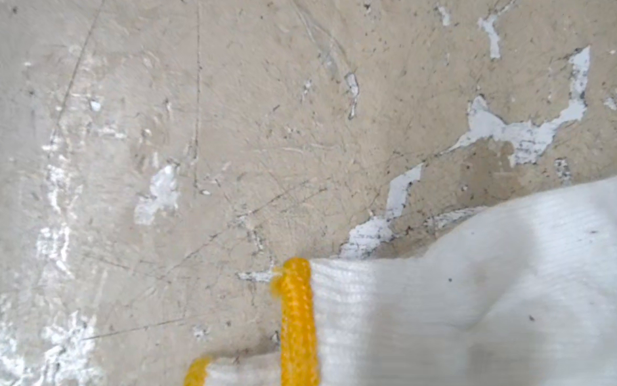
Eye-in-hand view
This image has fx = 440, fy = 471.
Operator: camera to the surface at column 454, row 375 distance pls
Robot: Around 11.4 cm.
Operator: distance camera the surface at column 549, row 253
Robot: Around 13.6 cm.
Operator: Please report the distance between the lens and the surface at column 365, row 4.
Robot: Around 16.3 cm.
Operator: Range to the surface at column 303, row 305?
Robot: Around 11.1 cm.
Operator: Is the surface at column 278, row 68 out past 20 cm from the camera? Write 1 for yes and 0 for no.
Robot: 0
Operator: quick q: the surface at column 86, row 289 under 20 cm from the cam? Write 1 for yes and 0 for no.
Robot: 1
